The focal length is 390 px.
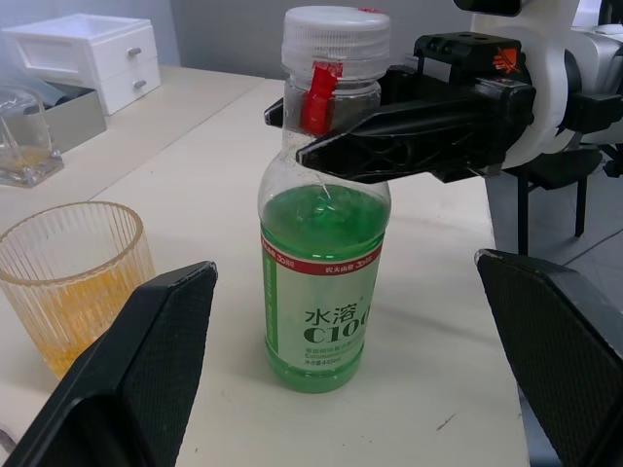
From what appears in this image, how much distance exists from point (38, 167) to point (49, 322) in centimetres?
30.1

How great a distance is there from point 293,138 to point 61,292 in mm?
125

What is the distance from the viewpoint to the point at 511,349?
86mm

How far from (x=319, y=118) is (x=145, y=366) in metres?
0.10

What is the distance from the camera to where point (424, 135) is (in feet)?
0.45

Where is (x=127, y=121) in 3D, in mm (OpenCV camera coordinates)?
(-261, -154, 550)

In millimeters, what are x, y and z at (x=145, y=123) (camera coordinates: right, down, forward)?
(-233, -151, 547)

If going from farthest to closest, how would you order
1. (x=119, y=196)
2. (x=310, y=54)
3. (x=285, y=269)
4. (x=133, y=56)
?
(x=133, y=56) → (x=119, y=196) → (x=285, y=269) → (x=310, y=54)

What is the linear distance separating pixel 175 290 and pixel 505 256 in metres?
0.07

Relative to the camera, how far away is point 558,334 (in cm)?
6.9

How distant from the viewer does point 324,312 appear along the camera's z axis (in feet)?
0.62

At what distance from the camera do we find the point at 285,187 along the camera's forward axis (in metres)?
0.16

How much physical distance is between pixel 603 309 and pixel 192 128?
0.54m

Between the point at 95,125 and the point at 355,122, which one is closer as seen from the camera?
the point at 355,122

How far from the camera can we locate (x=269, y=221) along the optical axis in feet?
0.56

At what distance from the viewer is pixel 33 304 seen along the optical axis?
6.88 inches

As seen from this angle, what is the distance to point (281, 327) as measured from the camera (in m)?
0.20

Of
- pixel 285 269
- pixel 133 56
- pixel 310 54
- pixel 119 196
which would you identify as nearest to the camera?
pixel 310 54

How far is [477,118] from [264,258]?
111 millimetres

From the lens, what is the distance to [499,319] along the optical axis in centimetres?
9.1

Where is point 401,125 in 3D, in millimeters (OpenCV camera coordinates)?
(32, -36, 136)

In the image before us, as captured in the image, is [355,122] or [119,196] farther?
[119,196]

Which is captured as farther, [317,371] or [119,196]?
[119,196]
